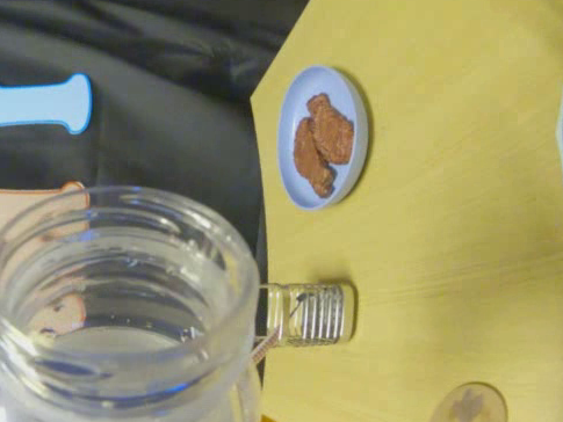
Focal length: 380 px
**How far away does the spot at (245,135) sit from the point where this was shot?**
Estimated at 84.1 cm.

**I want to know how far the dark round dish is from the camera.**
I don't see a dark round dish.

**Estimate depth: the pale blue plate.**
Close to 51.3 cm.

